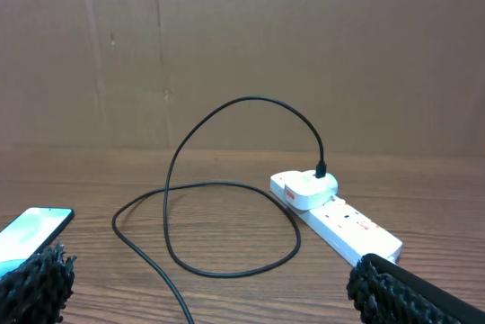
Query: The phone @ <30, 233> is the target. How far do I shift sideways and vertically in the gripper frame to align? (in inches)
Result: Go 9.8 in left and 6.8 in down.
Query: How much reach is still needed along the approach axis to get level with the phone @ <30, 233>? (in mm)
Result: 233 mm forward.
